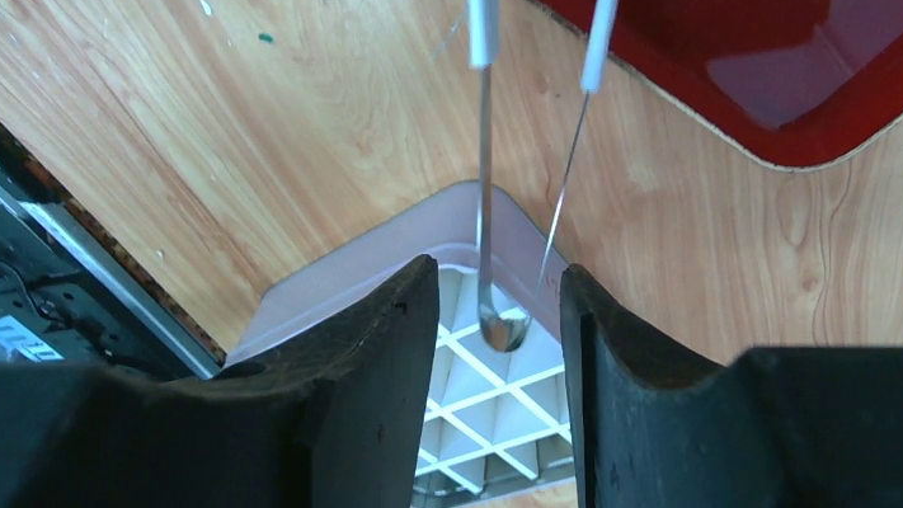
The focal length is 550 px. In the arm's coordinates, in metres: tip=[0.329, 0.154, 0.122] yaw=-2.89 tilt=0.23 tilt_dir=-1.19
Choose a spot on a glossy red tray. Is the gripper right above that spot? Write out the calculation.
Glossy red tray: at (810, 8)
Spot straight below the gripper: (515, 94)
Gap right in the image ≈ 0.111 m
Gap up in the image ≈ 0.040 m
Image right, in the arm's axes = (cos(yaw), sin(yaw)) = (cos(-2.89), sin(-2.89)) = (-0.969, -0.249)
Image up, in the arm's axes = (-sin(yaw), cos(yaw)) = (0.249, -0.969)
Move = gap right × image right + gap up × image up = 0.111 × (-0.969, -0.249) + 0.040 × (0.249, -0.969) = (-0.098, -0.066) m
Goal = tip + move = (0.329, 0.154) + (-0.098, -0.066) = (0.231, 0.088) m
Length of the move = √((-0.098)² + (-0.066)²) = 0.118 m
Lined up (within 0.02 m)? 0.118 ≥ 0.02, so no
